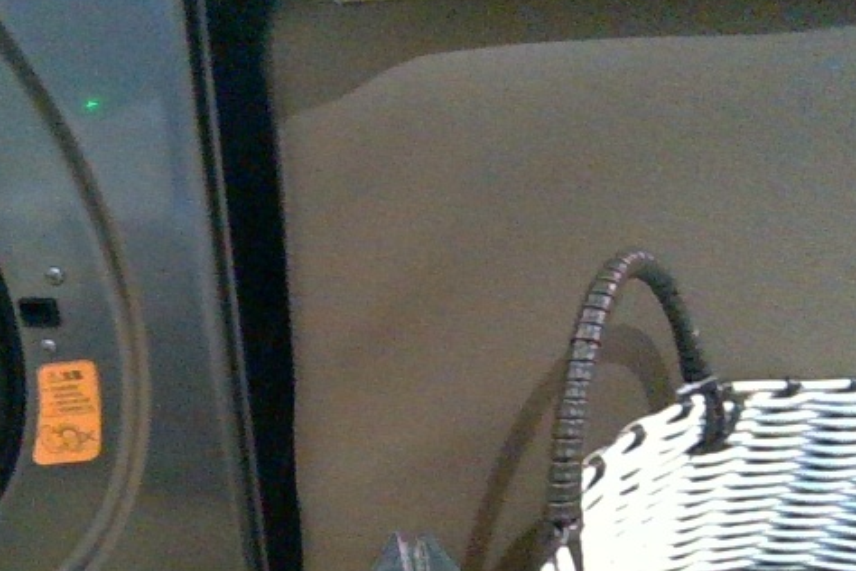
Q1. Determine which is closer to the fingertips between the white woven basket seen at (764,546) and the dark handle seen at (586,349). Use a full sentence.
A1. When the white woven basket seen at (764,546) and the dark handle seen at (586,349) are compared by distance to the fingertips, the closer is the dark handle.

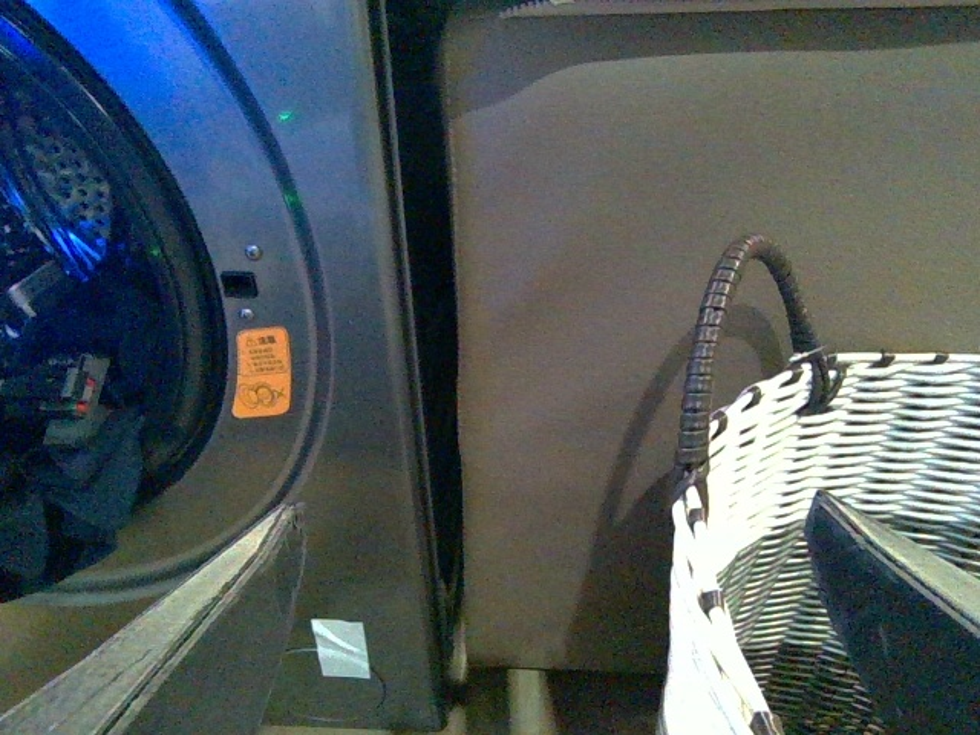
Q2. Determine which is closer to the fingertips between the clothes seen at (69,490) and the washing machine seen at (329,201). Use a full sentence.
A2. When the clothes seen at (69,490) and the washing machine seen at (329,201) are compared by distance to the fingertips, the closer is the washing machine.

